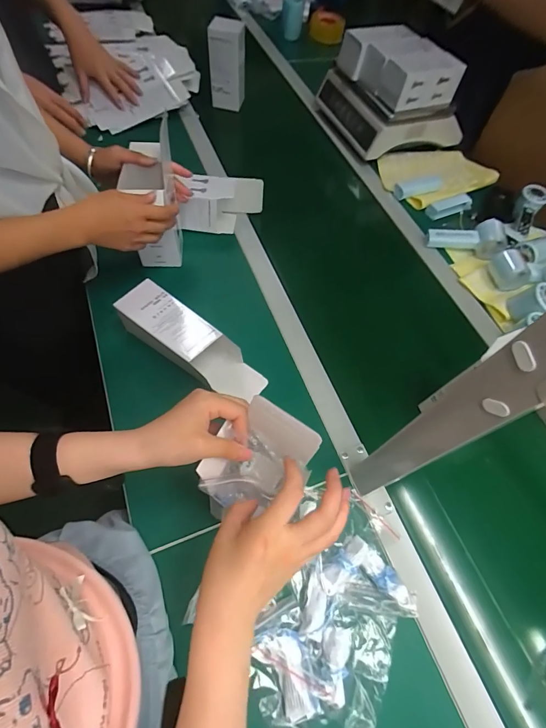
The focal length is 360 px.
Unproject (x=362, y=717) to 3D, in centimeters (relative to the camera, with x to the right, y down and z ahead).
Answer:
(9.5, 37.3, 37.8)

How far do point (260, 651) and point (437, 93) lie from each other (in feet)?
3.583

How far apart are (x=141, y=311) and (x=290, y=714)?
0.531 m

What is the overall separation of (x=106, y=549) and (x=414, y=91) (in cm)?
101.9

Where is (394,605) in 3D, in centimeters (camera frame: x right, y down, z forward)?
(14.9, 29.6, 44.0)

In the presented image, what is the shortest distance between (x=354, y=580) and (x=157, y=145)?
2.312 ft

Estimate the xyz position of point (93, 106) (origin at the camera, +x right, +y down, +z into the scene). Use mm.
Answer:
(-425, -611, 851)

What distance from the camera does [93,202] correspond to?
47.9 centimetres

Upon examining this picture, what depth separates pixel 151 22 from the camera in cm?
118.7

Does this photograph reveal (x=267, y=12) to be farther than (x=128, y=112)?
Yes

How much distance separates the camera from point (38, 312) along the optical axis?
702mm

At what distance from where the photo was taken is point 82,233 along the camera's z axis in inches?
18.42

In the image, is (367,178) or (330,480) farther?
(367,178)

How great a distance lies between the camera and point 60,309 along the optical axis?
707mm

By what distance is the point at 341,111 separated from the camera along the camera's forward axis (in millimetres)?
921

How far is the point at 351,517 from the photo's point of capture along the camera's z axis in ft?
1.580

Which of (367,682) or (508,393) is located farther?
(367,682)

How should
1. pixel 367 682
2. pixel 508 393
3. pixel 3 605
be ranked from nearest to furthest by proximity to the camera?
pixel 3 605, pixel 508 393, pixel 367 682

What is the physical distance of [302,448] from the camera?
318mm

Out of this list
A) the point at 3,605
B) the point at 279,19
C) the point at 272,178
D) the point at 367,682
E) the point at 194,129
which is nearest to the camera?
the point at 3,605

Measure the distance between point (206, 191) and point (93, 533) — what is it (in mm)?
605

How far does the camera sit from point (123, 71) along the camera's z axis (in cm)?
85.7

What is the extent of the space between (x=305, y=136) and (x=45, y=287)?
32.16 inches
